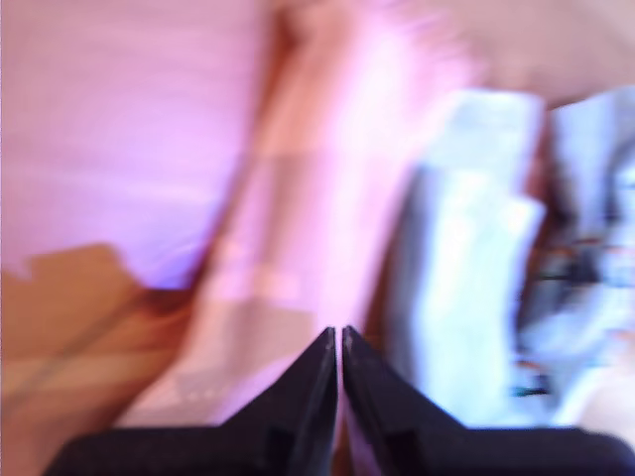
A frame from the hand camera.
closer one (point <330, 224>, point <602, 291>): Point <330, 224>
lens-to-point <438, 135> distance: 198 millimeters
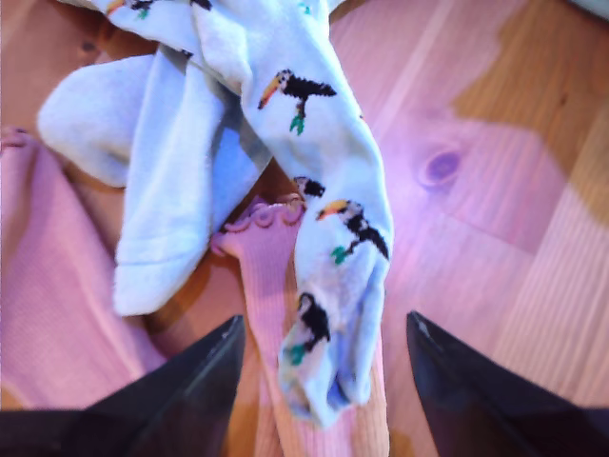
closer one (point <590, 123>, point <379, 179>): Point <379, 179>
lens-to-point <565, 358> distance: 190 millimeters
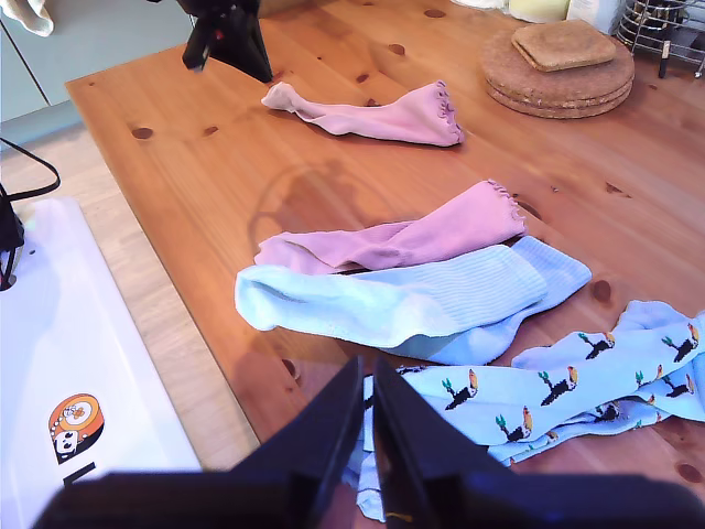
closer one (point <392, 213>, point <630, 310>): Point <630, 310>
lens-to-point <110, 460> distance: 328 millimeters
